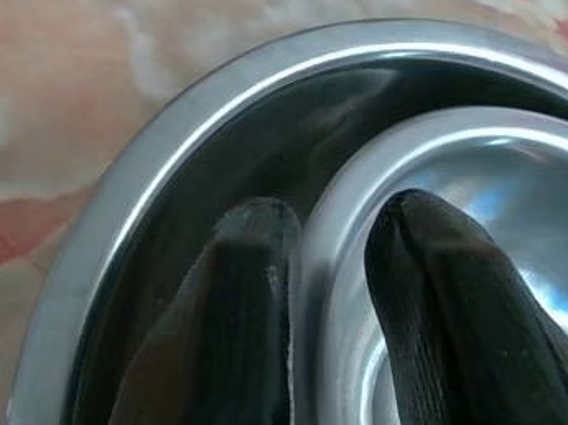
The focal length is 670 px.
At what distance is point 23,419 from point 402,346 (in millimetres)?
60

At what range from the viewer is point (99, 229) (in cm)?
11.8

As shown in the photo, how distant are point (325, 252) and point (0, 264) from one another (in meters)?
0.068

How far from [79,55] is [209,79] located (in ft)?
0.145

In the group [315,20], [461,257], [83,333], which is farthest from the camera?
[315,20]

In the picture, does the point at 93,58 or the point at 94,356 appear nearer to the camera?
the point at 94,356

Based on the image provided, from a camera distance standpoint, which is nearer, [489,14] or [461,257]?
[461,257]

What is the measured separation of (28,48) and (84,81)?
0.015m

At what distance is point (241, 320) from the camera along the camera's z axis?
6.7cm

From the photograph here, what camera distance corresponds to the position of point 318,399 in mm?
96

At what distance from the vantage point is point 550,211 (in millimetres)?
149

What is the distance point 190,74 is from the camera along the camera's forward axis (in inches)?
6.71

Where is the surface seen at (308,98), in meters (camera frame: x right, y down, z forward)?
(0.005, -0.024, 0.140)

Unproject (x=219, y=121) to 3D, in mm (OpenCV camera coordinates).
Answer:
(-12, -18, 130)

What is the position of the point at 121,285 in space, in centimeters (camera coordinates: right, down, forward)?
(-2.8, 1.2, 11.6)

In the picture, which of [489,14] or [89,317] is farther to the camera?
[489,14]

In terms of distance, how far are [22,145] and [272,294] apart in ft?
0.318

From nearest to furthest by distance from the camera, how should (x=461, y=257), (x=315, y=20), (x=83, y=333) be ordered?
1. (x=461, y=257)
2. (x=83, y=333)
3. (x=315, y=20)

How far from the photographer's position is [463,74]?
0.482 ft

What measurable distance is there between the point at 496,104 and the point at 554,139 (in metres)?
0.018

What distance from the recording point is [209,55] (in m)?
0.176

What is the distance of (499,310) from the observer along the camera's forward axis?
6.8 centimetres

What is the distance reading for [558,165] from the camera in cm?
14.0
